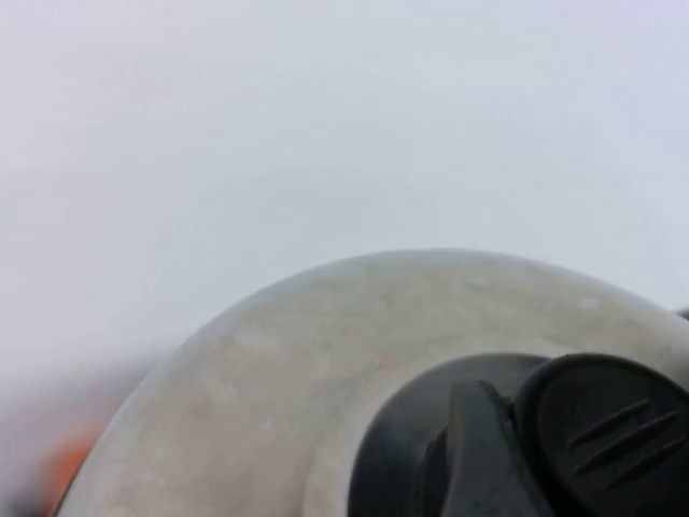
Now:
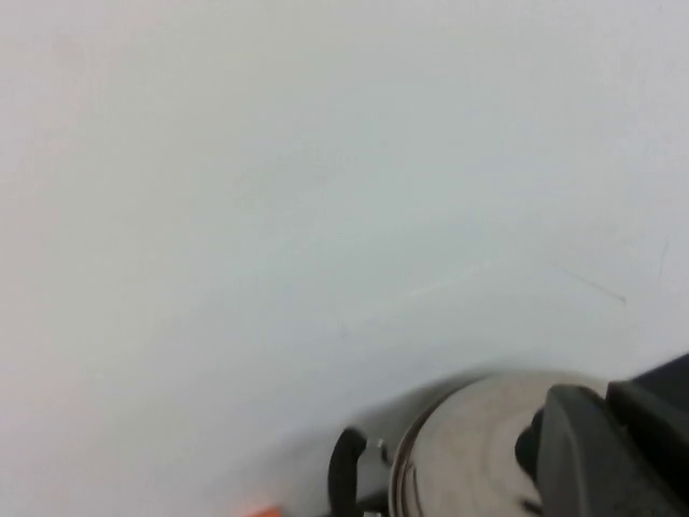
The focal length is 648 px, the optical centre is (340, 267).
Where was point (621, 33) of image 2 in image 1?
out of view
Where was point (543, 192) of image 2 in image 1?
[468, 97]
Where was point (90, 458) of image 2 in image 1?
out of view
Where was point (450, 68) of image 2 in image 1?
out of view
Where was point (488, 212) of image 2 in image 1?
[417, 100]
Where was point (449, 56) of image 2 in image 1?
out of view
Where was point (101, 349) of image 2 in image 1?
out of view
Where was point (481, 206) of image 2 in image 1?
[413, 89]
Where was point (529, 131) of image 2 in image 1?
[472, 16]
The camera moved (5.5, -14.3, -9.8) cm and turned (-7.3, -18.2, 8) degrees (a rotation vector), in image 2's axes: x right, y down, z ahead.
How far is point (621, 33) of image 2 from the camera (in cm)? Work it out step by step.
Match in image 1: out of view, so can't triangulate
Depth ~ 45.0 cm
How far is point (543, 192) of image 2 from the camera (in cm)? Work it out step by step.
Match in image 1: (468, 97)
Lens distortion: small
With the camera's turn undone = (468, 97) rotated by (7.3, 18.2, -8) degrees = (679, -58)
Shift in y = -58 - 192 = -250 px
Pixels from centre = -58 - 267 = -325 px
Depth = (focal length * move down - pixels from centre * move ahead) / shift = (648 * (-14.3) - (-325) * (-9.8)) / (-250) = (-9266.4 - 3185) / (-250) = -12451.4 / (-250) = 49.8 cm
